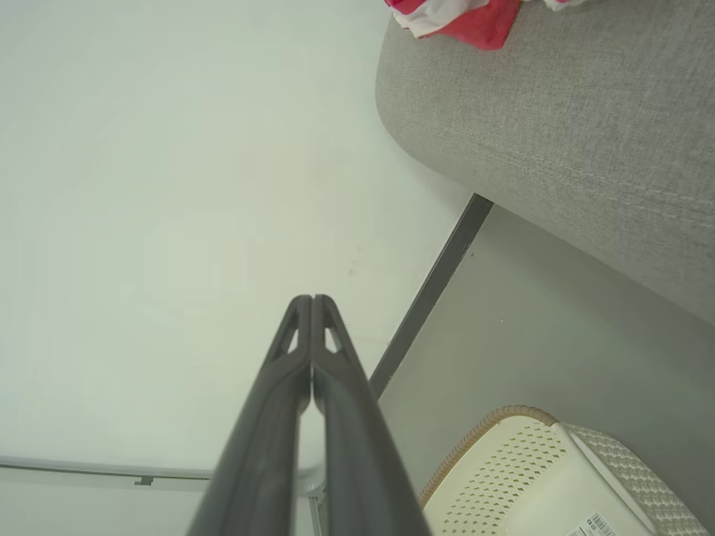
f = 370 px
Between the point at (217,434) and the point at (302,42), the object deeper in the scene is the point at (217,434).
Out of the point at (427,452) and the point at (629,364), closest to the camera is the point at (629,364).
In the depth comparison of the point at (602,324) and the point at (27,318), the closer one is the point at (602,324).
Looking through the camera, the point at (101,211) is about 0.523 meters away.
